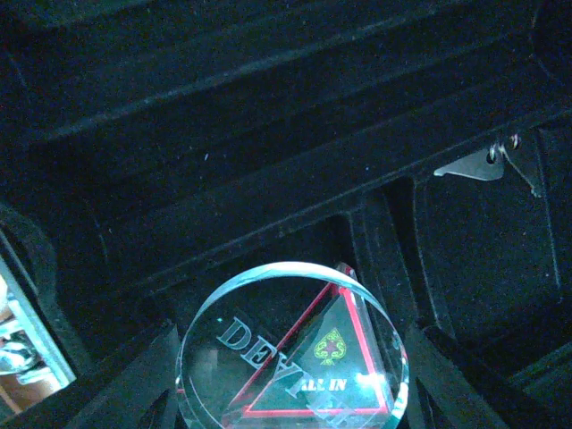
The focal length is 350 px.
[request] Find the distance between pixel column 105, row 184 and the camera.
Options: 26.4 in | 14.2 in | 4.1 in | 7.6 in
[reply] 4.1 in
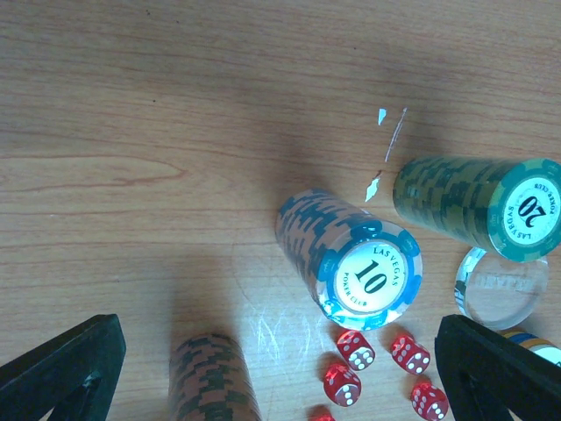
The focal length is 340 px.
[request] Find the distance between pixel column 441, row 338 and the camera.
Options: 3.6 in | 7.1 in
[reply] 3.6 in
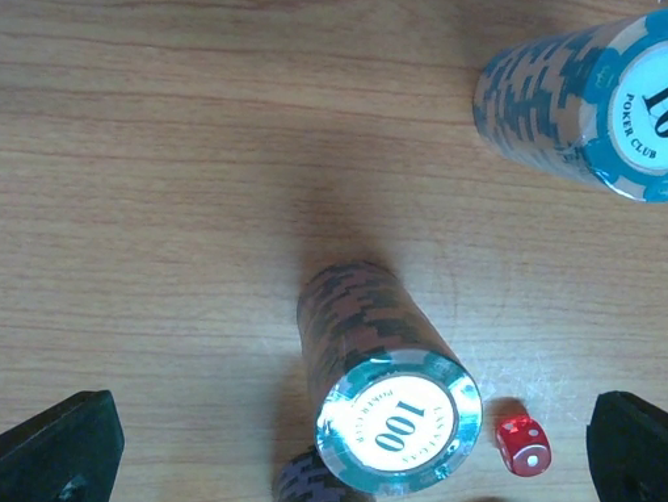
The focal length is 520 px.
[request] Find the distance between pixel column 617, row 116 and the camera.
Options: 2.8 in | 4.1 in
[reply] 4.1 in
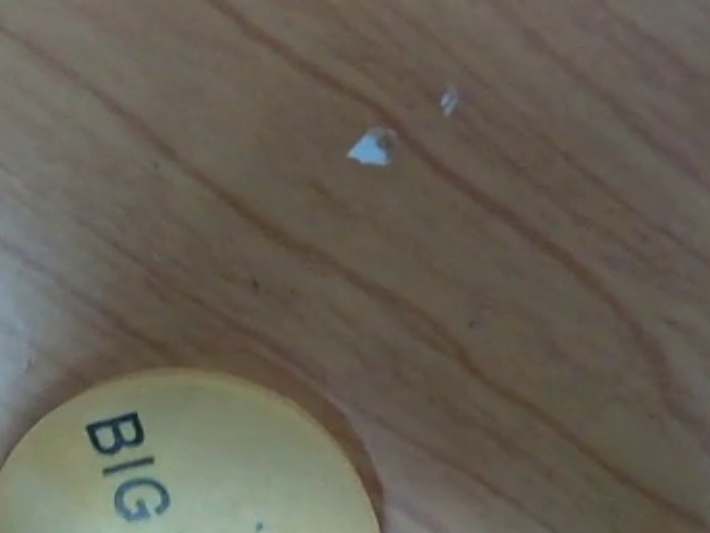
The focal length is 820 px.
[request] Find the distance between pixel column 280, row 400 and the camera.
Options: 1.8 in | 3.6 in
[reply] 3.6 in
